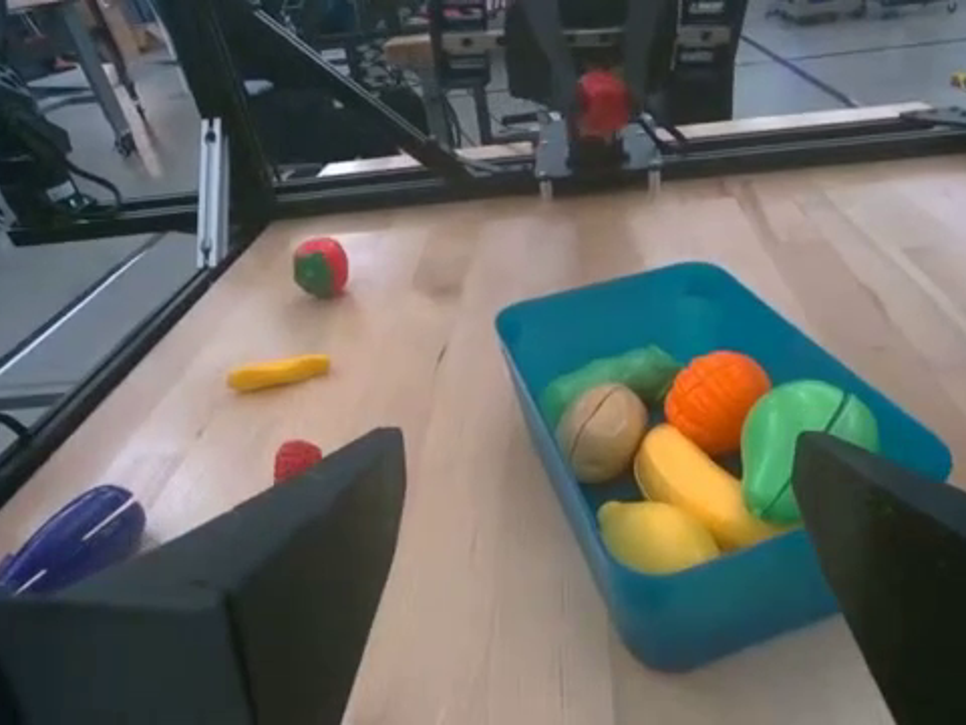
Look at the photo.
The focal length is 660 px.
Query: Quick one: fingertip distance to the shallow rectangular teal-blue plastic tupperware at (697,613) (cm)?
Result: Around 13.4 centimeters to the shallow rectangular teal-blue plastic tupperware at (697,613).
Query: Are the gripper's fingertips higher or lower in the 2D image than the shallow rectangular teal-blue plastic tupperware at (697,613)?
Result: The gripper's fingertips are higher in the 2D image.
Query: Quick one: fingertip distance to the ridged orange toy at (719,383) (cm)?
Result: Around 21.3 centimeters to the ridged orange toy at (719,383).
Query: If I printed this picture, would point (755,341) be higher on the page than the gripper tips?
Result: Yes.
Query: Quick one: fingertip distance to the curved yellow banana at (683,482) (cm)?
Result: Around 18.0 centimeters to the curved yellow banana at (683,482).
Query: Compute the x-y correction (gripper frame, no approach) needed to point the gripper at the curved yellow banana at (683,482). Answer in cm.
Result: The in-plane displacement from the gripper axis to the curved yellow banana at (683,482) amounts to 4.8 centimeters right and 9.1 centimeters down.
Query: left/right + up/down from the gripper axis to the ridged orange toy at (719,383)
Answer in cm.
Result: The in-plane displacement from the gripper axis to the ridged orange toy at (719,383) amounts to 7.1 centimeters right and 6.3 centimeters down.
